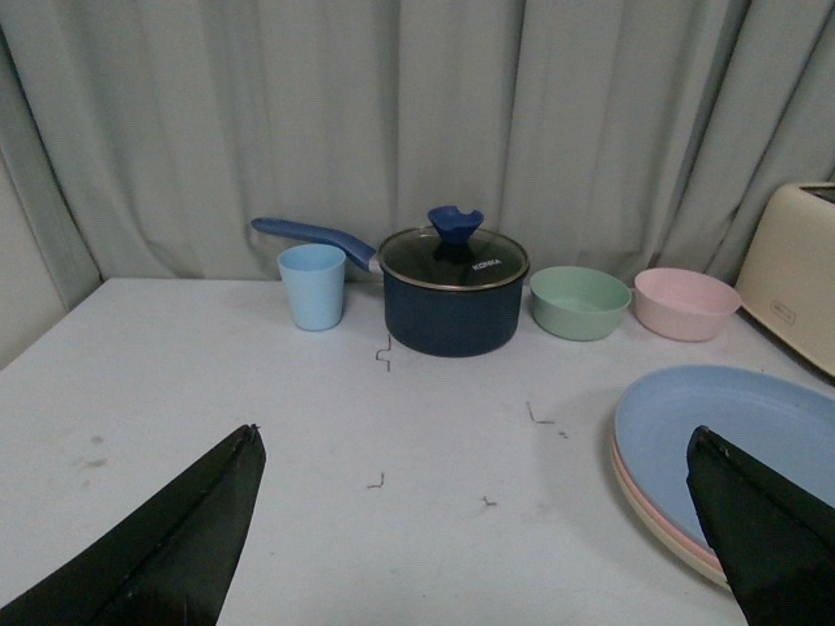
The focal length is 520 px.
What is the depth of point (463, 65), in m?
0.54
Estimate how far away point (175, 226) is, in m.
0.66
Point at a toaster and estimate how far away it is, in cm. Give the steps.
Pixel: (787, 274)
Edge pixels: (785, 185), (785, 343)
Apparent size = 343 - 185 = 158 px
Physical size ≈ 18.3 cm
Distance = focal length · physical size / apparent size = 520 · 18.3 / 158 = 60.2 cm
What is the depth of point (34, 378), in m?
0.54
